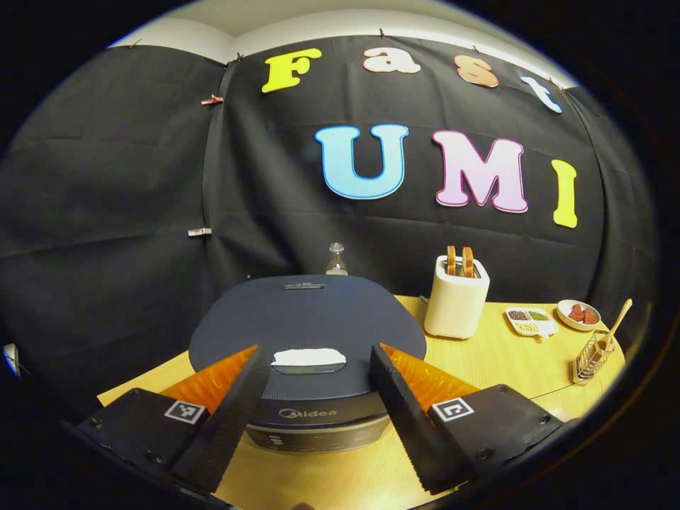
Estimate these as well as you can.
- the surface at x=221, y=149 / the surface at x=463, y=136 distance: 984mm
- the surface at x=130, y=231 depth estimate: 532mm
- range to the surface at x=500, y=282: 704mm
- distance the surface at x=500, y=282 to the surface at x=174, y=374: 1022mm
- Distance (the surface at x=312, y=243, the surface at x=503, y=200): 741mm
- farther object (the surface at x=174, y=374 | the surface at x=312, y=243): the surface at x=312, y=243
